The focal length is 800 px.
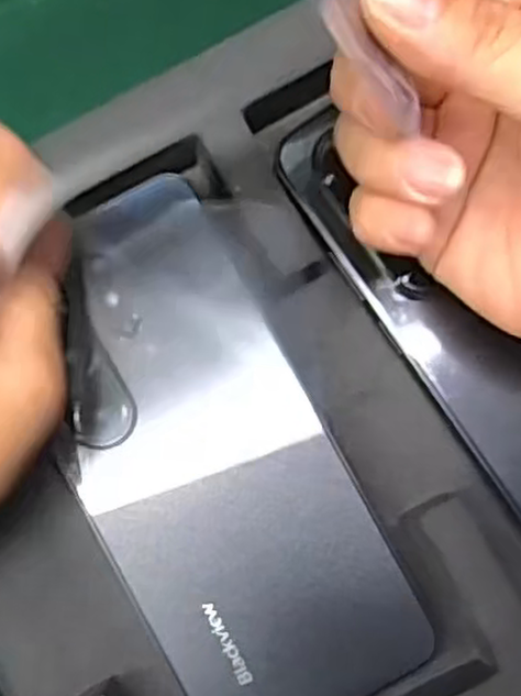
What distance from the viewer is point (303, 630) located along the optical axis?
238 mm

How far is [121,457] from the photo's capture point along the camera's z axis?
0.788 feet

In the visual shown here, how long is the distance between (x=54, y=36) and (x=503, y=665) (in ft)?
0.972

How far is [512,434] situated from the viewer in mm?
247

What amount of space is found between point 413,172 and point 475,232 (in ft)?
0.123

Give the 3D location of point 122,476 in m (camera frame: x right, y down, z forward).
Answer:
(-0.042, 0.040, 0.239)

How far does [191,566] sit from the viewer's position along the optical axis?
0.238 metres

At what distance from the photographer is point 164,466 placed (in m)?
0.242

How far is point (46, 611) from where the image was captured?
0.239 meters

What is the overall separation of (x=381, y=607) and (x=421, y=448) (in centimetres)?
5.2

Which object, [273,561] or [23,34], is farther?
[23,34]

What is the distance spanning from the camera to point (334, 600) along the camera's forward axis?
0.240m

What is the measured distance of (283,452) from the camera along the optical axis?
0.245 m

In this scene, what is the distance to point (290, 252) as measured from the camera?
247 mm

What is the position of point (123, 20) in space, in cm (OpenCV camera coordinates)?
(-5.7, -13.1, 35.2)

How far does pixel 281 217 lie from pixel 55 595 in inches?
5.35

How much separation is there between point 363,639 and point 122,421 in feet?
0.329

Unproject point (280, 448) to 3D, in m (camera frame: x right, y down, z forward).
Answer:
(0.006, 0.031, 0.244)

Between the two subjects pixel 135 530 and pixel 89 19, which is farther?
pixel 89 19

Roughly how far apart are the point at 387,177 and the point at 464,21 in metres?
0.036

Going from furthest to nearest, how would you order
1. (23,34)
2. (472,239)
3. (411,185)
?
(23,34), (472,239), (411,185)

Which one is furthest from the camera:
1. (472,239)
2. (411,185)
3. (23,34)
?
(23,34)
